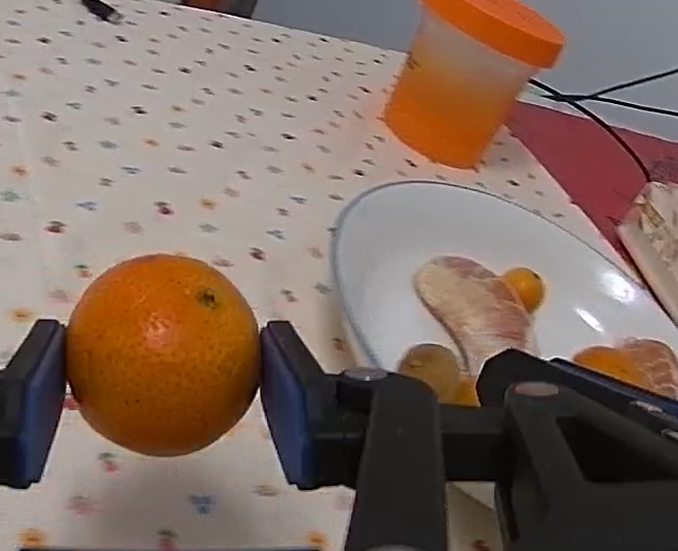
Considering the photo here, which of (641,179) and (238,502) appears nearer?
(238,502)

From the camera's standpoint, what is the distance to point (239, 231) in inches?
13.67

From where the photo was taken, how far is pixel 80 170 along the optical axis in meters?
0.331

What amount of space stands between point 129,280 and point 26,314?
129 millimetres

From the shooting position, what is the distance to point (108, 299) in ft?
0.463

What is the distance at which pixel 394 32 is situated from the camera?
4.848 ft

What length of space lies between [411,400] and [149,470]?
149 mm

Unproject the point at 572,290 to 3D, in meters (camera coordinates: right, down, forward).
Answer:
(0.122, 0.011, 0.395)

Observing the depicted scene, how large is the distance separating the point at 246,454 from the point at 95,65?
258 mm

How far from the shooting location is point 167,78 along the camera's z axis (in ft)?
1.429

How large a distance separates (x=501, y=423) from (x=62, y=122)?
304 mm

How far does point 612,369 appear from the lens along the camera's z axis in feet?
1.055

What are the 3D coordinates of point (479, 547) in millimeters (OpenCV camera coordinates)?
(52, 95, 261)

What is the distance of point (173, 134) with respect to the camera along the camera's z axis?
15.42 inches

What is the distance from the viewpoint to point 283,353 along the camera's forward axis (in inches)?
5.32

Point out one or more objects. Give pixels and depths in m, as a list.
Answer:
- orange [162,367]: 0.135 m

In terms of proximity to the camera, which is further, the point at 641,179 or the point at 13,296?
the point at 641,179

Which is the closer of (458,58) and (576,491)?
(576,491)
